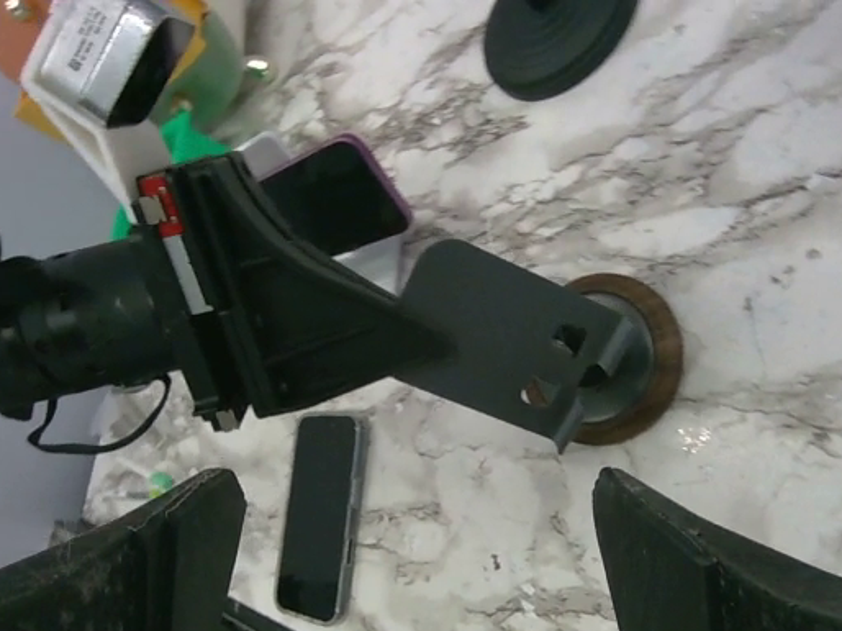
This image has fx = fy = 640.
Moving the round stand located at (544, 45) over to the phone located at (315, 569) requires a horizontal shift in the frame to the left.
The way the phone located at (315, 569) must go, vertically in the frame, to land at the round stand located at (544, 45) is up.
